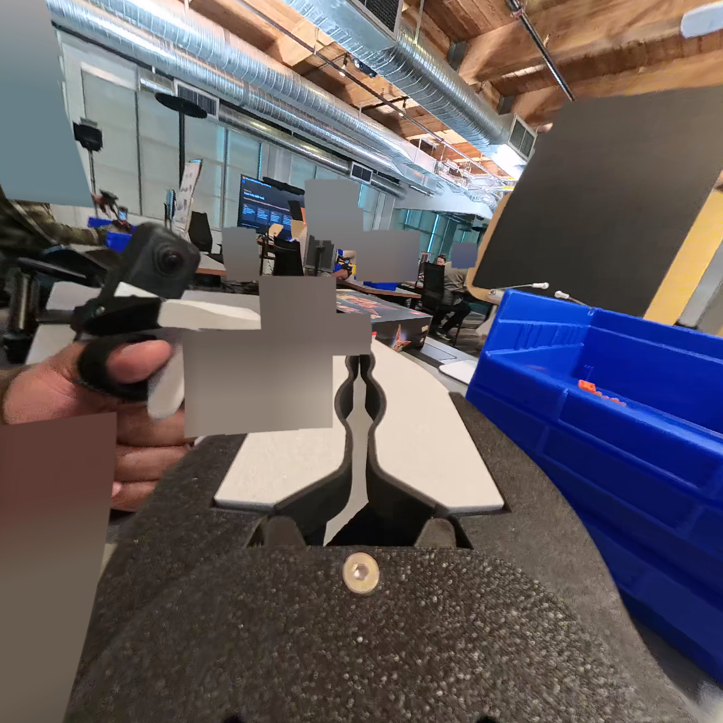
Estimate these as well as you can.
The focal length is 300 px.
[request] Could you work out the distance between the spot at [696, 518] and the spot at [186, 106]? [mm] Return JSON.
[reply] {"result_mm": 3797}
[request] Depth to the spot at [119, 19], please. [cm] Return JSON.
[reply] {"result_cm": 335.7}
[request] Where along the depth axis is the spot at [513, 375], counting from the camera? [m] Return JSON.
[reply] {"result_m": 0.225}
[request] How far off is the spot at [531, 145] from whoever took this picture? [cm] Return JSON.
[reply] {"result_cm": 402.3}
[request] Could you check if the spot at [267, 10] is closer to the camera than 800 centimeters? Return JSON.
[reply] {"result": true}
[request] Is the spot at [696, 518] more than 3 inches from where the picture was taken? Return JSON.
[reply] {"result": true}
